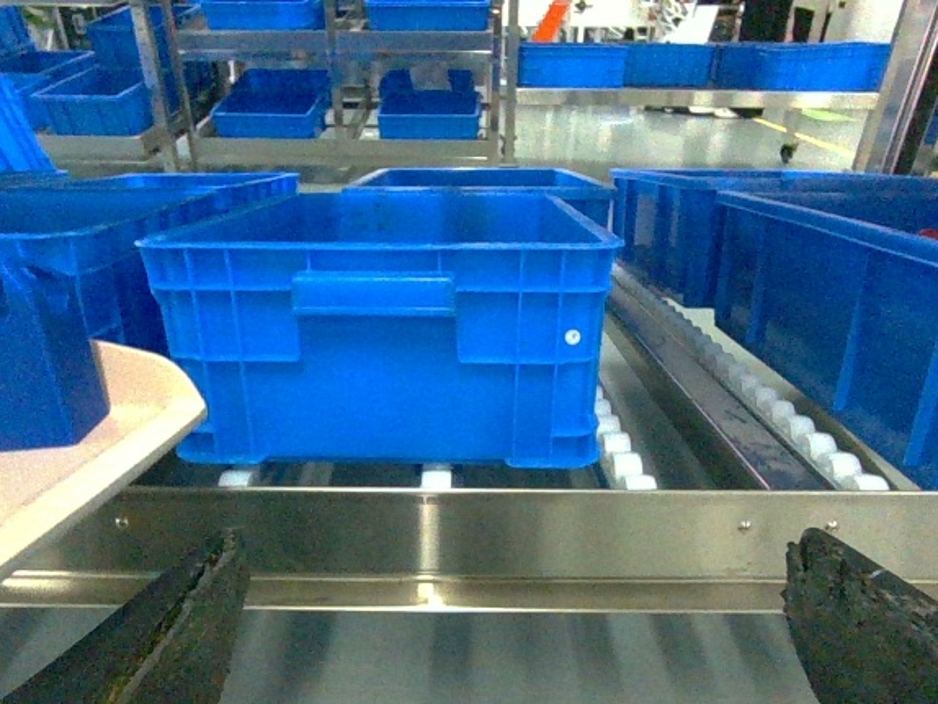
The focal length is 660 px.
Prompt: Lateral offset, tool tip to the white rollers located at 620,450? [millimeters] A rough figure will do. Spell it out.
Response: one hundred twelve millimetres right

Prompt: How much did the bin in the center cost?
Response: The photo can't show what the bin cost.

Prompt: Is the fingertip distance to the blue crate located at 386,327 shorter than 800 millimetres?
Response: yep

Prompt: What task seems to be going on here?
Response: Probably handling or moving plastic bins.

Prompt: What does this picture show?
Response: Blue plastic bins sit on roller tracks with a metal frame, with shelves holding more bins behind them and dark gripper fingers at the bottom edges.

